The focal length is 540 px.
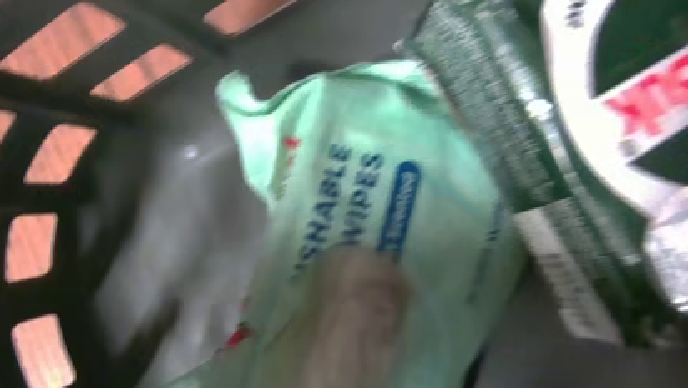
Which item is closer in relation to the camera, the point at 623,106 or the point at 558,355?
the point at 623,106

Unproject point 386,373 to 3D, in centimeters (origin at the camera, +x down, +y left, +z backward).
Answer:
(3.2, -0.7, -9.4)

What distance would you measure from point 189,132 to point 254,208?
25 millimetres

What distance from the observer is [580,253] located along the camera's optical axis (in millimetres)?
90

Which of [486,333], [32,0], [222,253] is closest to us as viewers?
[32,0]

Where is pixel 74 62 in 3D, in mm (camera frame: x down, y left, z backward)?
(-25, 51, -99)

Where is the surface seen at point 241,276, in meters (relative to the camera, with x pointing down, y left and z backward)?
(0.022, 0.027, -0.138)

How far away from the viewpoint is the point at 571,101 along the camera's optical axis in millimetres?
86

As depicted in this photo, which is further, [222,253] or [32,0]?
[222,253]

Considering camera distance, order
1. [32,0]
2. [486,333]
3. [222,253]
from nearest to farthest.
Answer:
[32,0] < [486,333] < [222,253]

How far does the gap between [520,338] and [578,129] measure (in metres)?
0.054

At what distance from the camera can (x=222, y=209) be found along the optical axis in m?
0.138

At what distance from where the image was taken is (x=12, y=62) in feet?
0.299

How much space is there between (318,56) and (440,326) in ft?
0.218

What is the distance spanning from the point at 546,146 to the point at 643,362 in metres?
0.060

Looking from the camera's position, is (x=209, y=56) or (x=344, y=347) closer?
(x=344, y=347)

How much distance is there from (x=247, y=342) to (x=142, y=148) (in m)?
0.068

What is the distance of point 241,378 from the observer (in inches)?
3.57

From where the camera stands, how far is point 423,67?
0.097m

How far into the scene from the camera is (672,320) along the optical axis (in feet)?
0.271

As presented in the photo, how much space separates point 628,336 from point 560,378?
37mm

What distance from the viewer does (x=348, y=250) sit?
93 mm

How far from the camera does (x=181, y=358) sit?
14.3 centimetres
